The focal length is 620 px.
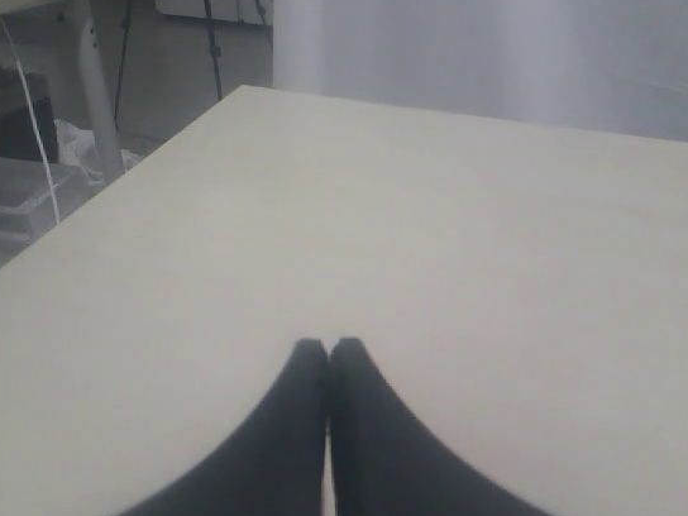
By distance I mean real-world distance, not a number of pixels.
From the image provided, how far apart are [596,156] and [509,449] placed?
0.36 meters

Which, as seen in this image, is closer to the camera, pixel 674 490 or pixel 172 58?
pixel 674 490

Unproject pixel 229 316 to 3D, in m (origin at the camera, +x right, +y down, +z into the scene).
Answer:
(-0.074, 0.038, 0.400)

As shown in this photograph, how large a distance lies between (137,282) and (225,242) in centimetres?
7.2

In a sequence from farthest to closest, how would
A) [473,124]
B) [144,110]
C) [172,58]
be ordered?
[172,58]
[144,110]
[473,124]

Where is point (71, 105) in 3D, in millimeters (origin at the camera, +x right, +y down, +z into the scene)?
(-1148, -642, 2595)

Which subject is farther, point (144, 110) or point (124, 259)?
point (144, 110)

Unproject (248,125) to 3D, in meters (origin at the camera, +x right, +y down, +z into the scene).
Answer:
(-0.099, -0.137, 0.639)

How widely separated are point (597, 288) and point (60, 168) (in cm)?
125.4

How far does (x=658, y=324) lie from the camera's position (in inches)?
15.61

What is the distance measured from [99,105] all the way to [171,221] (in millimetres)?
1081

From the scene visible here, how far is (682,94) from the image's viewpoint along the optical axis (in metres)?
0.81

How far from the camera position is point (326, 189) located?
534mm

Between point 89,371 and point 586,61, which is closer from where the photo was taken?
point 89,371

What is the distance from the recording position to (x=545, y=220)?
49.6 cm

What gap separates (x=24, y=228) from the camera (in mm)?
1240

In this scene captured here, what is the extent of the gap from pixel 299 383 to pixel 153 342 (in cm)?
30.6

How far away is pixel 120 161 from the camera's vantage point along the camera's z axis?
155.8 cm

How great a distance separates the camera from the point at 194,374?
0.36 m

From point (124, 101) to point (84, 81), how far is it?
1.33m

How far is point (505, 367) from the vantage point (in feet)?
1.21

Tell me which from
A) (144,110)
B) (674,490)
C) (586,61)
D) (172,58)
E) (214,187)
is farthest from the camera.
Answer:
(172,58)

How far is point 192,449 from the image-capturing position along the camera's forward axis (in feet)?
1.05
